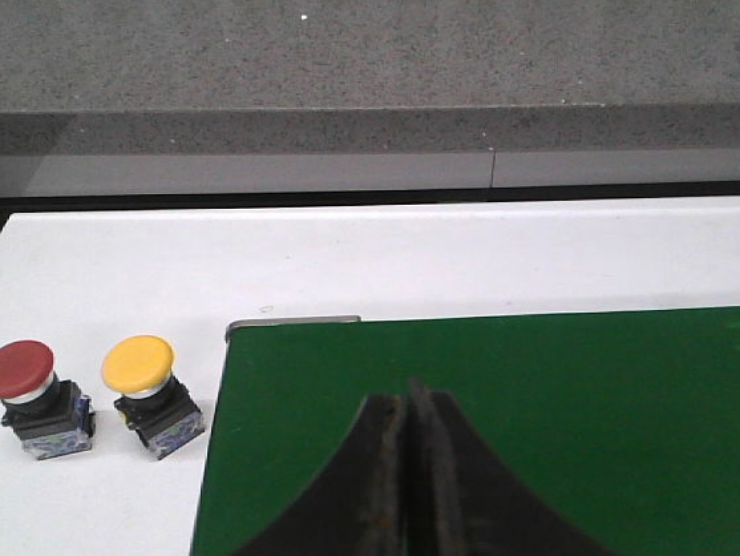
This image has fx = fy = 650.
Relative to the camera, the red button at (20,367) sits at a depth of 0.359 meters.
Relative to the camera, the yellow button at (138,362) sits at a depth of 0.361 meters.
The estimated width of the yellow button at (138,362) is 0.037 meters.
